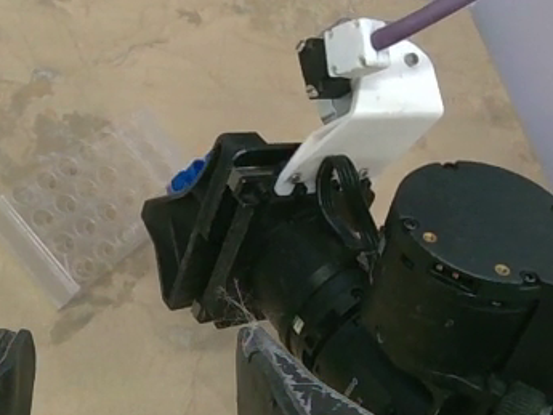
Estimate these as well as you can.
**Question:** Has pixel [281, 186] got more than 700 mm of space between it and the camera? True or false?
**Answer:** False.

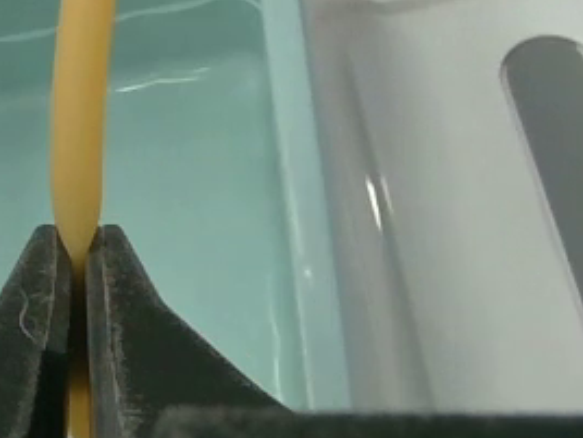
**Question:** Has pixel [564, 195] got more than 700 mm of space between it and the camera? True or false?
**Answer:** False.

